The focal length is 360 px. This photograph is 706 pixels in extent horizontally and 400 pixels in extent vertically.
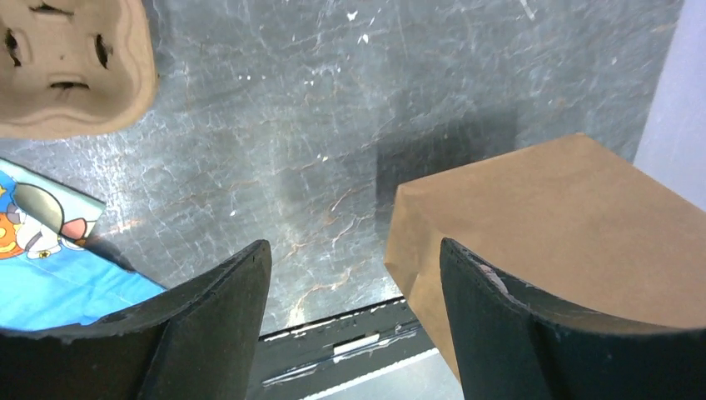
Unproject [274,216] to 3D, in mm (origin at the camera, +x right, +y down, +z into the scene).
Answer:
(-90, 16, 384)

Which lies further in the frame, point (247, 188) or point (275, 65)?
point (247, 188)

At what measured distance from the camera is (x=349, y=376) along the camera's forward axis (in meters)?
0.513

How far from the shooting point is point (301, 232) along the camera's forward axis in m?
0.406

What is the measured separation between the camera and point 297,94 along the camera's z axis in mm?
352

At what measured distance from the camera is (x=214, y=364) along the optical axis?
8.9cm

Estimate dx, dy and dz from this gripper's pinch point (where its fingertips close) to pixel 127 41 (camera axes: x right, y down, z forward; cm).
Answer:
(-13.9, -11.6, 6.8)

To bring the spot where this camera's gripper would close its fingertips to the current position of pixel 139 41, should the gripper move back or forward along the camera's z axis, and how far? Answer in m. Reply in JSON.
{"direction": "forward", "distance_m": 0.070}

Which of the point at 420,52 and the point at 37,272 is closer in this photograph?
the point at 37,272

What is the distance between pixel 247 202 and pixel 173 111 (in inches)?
4.24

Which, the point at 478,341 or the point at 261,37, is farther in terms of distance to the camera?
the point at 261,37

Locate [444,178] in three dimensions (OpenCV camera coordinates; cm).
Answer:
(8.2, -2.1, 34.6)

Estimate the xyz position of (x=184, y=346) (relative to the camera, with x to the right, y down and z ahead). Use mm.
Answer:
(-36, 30, 74)

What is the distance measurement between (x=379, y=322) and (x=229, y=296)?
440mm

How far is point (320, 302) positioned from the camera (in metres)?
0.450

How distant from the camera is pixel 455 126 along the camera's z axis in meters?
0.455

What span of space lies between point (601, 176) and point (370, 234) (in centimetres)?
25.6

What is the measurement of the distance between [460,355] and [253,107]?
0.292m

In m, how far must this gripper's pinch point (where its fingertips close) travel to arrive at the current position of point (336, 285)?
0.318

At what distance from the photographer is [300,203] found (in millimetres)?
393

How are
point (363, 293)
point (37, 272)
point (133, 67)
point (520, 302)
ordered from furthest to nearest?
point (363, 293) > point (37, 272) > point (133, 67) > point (520, 302)

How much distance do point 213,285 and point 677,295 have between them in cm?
31.8

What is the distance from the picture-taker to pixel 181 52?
0.297m

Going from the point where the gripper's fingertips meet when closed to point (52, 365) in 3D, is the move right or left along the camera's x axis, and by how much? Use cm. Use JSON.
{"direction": "left", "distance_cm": 3.8}

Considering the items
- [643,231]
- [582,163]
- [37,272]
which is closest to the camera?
[37,272]

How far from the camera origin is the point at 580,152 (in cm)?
38.8
